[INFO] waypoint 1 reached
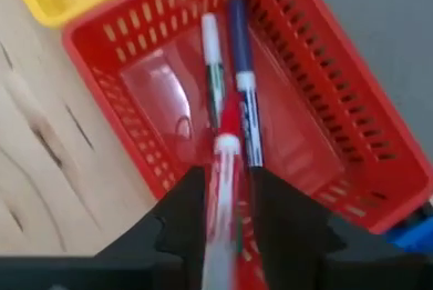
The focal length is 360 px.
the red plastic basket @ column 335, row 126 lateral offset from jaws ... 74 millimeters to the right
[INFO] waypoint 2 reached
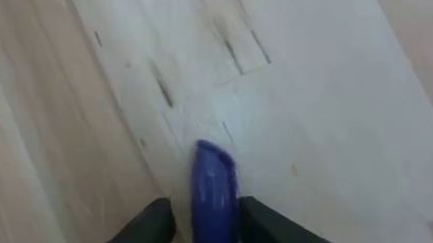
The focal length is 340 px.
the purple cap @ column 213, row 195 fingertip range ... 27 millimeters
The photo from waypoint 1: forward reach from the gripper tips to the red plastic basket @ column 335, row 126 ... 100 millimeters
